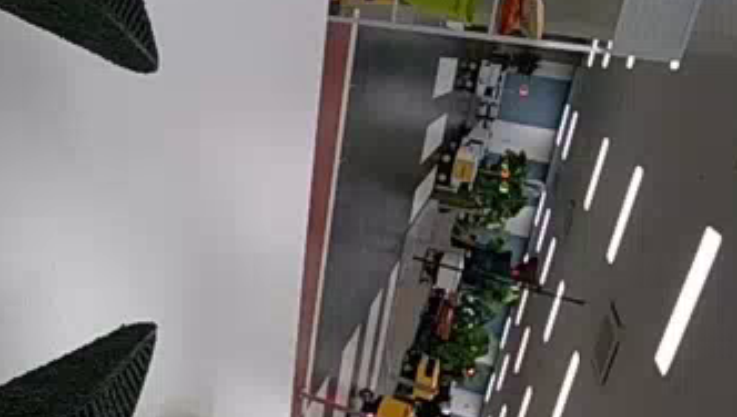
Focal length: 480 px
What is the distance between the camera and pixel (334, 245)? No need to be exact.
371 centimeters
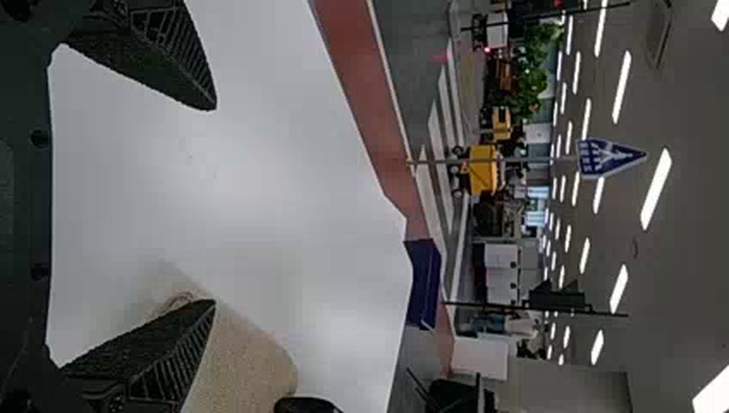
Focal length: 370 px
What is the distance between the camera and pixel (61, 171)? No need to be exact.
22 centimeters
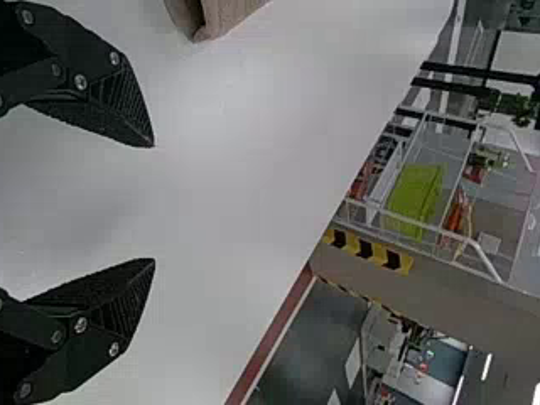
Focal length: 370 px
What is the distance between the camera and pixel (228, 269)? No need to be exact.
43 centimeters
